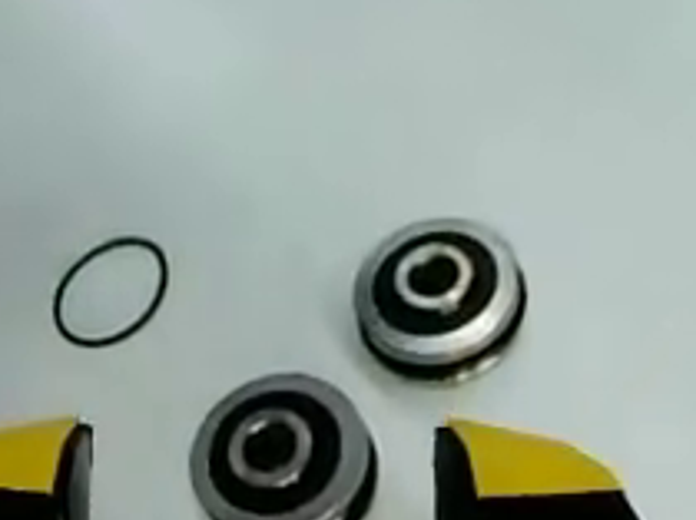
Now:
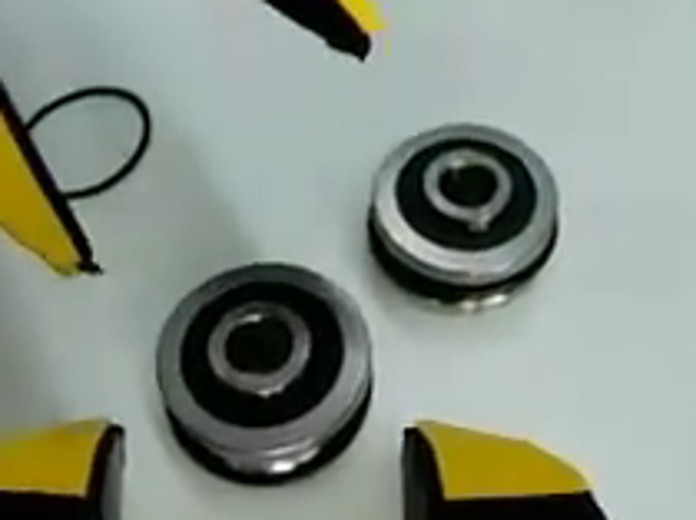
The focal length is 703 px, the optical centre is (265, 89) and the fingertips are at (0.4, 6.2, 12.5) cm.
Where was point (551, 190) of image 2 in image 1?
[512, 263]
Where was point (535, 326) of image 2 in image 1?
[528, 375]
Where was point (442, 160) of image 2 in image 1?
[409, 259]
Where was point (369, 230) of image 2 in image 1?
[358, 329]
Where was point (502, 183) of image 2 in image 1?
[463, 269]
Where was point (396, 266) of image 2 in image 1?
[384, 357]
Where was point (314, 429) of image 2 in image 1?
[328, 507]
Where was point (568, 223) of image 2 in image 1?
[535, 284]
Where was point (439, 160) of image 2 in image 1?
[406, 259]
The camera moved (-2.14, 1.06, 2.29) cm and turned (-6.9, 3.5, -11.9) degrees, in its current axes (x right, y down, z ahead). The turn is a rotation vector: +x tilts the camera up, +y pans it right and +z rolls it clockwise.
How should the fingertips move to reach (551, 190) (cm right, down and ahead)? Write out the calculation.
Same point in image 1: (512, 263)
Lens distortion: large, but it has little effect on this depth
Without the rotation = (512, 263) rotated by (6.9, -3.5, 11.9) degrees = (429, 214)
Disparity in x = 429 − 551 = -122 px
Pixels from centre = 429 − 265 = 164 px
Depth = (focal length × move right − pixels from centre × move ahead) ÷ disparity = (703 × (-2.14) − 164 × 2.29) ÷ (-122) = (-1504.42 − 375.56) ÷ (-122) = -1879.98 ÷ (-122) = 15.4 cm
Right of the camera ≈ 6.7 cm
Down from the camera ≈ 2.4 cm
Offset = (right, down, depth) − fingertips = (6.7, 2.4, 15.4) − (0.4, 6.2, 12.5) = (6.3, -3.8, 2.9) cm
Between the fingers? no
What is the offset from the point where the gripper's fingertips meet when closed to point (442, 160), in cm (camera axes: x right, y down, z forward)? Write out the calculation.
Same point in image 1: (409, 259)
Lens distortion: small
Without the rotation = (409, 259) rotated by (6.9, -3.5, 11.9) degrees = (334, 192)
Disparity in x = 334 − 442 = -108 px
Pixels from centre = 334 − 265 = 69 px
Depth = (focal length × move right − pixels from centre × move ahead) ÷ disparity = (703 × (-2.14) − 69 × 2.29) ÷ (-108) = (-1504.42 − 158.01) ÷ (-108) = -1662.43 ÷ (-108) = 15.4 cm
Right of the camera = (x − centre x) × depth ÷ focal length = (442 − 265) × 15.4 ÷ 703 = 3.9 cm
Down from the camera = (y − centre y) × depth ÷ focal length = (160 − 89) × 15.4 ÷ 703 = 1.6 cm
Offset = (right, down, depth) − fingertips = (3.9, 1.6, 15.4) − (0.4, 6.2, 12.5) = (3.5, -4.6, 2.9) cm
Between the fingers? no
